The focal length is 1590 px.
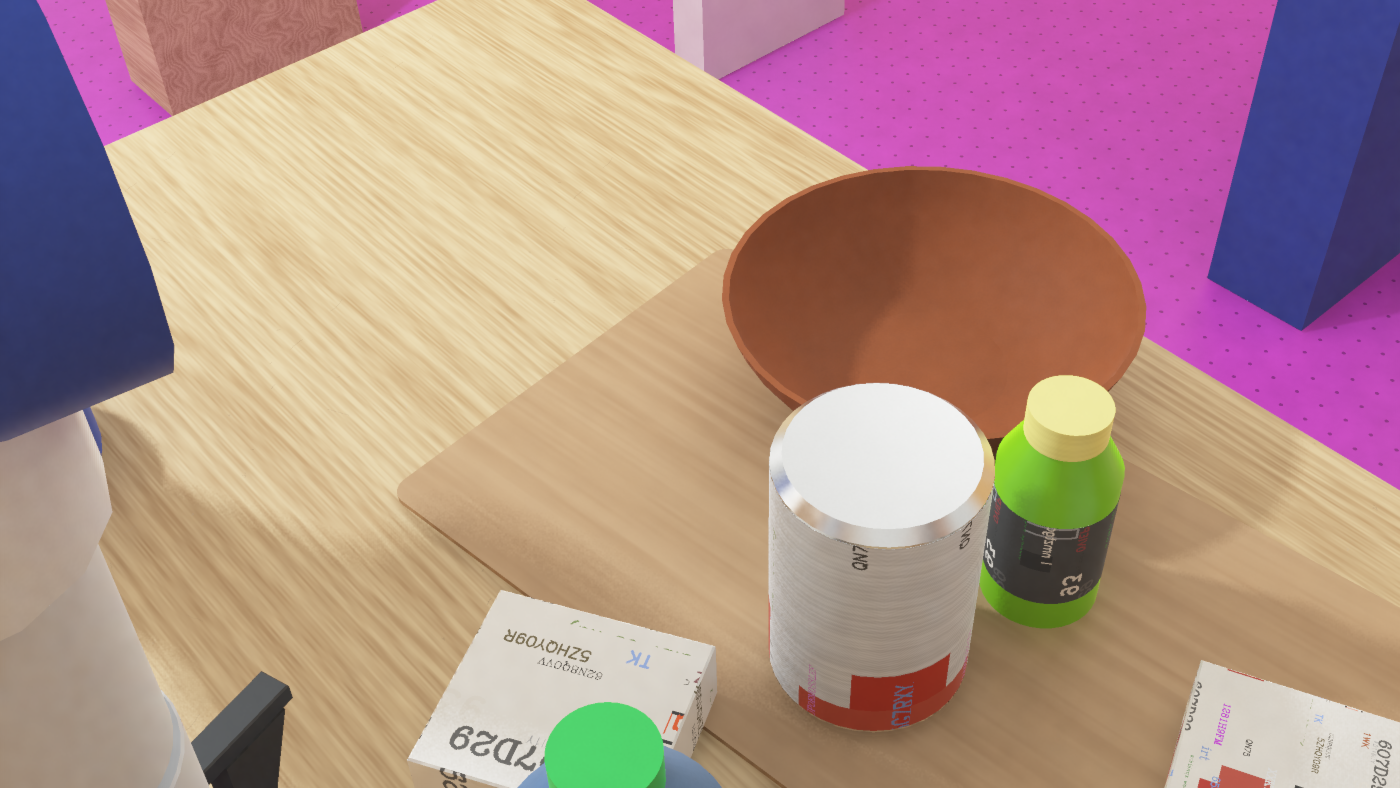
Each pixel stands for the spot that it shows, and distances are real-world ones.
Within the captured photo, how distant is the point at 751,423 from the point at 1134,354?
16.2 cm

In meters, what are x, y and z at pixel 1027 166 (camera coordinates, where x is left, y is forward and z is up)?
(-0.490, 2.374, 0.341)

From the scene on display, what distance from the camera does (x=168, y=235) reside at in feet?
2.611

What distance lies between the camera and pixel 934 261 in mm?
738

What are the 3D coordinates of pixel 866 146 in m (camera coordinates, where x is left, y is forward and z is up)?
(-0.254, 2.422, 0.378)

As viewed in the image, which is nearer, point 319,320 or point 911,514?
point 911,514

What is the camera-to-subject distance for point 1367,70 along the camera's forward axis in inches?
71.98

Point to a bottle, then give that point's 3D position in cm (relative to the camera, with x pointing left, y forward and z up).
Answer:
(1053, 505), at (-12.4, 55.6, -3.9)

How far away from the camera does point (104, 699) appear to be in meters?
0.311

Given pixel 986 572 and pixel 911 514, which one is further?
pixel 986 572

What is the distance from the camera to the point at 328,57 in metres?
0.910

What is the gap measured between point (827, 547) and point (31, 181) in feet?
1.057

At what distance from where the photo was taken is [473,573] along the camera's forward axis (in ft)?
2.078

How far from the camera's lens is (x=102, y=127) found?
2.517 m

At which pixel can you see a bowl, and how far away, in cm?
[932, 291], 73.5 cm

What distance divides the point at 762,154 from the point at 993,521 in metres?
0.309

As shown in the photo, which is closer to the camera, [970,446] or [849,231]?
[970,446]

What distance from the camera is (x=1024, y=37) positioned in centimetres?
262.9

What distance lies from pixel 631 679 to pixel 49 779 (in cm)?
26.9
